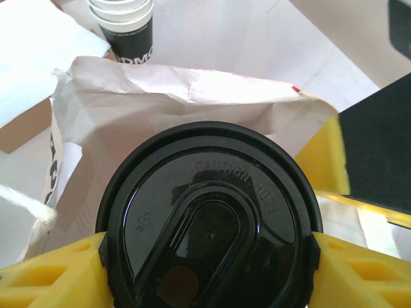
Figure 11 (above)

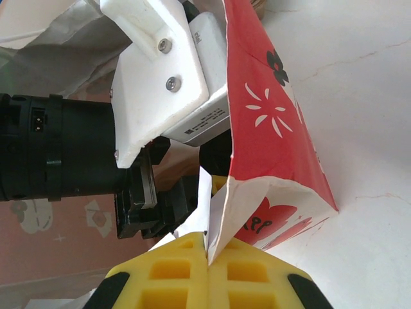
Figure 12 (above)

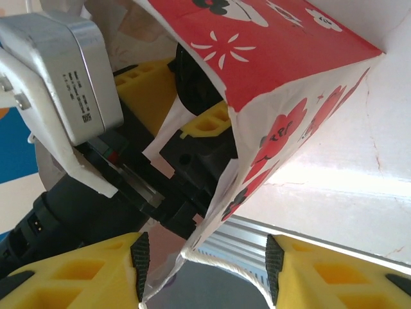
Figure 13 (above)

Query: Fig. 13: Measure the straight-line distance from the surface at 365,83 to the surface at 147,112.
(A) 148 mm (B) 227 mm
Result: (B) 227 mm
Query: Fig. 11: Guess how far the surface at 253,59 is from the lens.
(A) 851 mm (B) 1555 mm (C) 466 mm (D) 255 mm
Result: (C) 466 mm
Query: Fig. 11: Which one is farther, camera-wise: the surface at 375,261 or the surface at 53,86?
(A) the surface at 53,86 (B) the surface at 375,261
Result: (A) the surface at 53,86
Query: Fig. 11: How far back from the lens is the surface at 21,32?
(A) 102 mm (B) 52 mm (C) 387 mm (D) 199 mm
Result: (C) 387 mm
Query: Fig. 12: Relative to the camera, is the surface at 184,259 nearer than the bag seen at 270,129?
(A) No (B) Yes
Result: (B) Yes
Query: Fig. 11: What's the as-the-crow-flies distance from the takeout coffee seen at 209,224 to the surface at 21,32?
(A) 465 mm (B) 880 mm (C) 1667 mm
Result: (A) 465 mm
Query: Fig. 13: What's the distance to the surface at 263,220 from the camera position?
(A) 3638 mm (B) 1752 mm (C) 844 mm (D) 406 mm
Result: (D) 406 mm
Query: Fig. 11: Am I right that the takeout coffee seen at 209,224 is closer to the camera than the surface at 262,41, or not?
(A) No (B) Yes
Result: (B) Yes
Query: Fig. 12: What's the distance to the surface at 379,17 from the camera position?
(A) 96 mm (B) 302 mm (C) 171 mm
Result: (B) 302 mm
